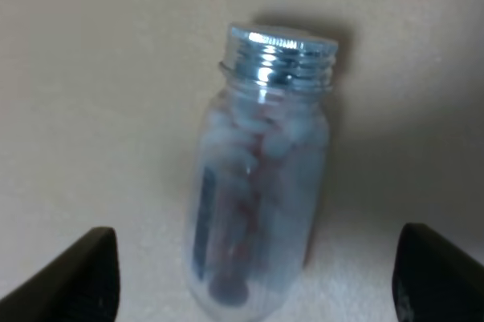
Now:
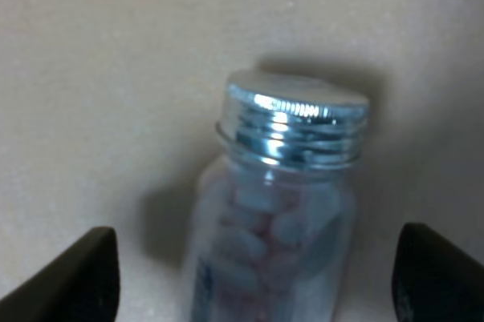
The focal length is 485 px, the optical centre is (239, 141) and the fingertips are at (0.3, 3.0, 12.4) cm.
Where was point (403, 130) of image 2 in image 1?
[369, 72]
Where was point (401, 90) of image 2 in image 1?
[367, 42]
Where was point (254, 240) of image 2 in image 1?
[248, 151]
